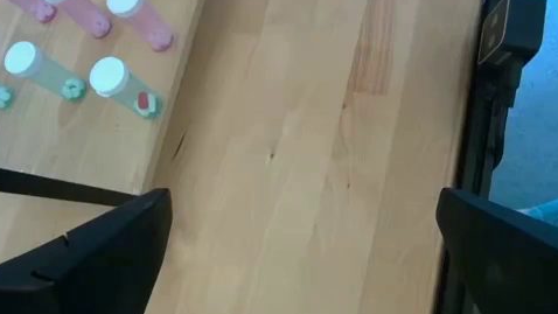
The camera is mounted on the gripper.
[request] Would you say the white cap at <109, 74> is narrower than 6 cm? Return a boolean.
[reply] True
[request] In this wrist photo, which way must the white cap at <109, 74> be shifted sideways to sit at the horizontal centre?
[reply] Right.
